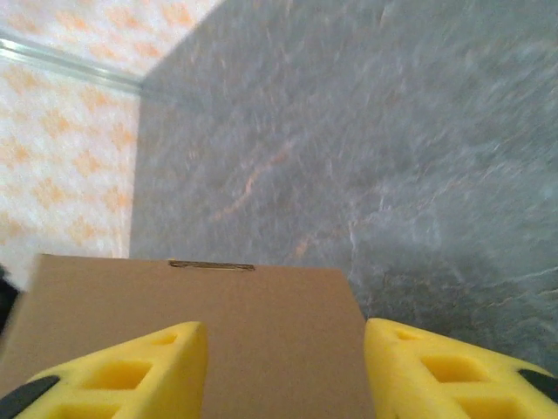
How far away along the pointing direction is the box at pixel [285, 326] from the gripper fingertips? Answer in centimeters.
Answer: 3.7 centimetres.
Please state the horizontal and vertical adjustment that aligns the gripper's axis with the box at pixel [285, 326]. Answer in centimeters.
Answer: Right by 0.1 centimetres; down by 3.5 centimetres.
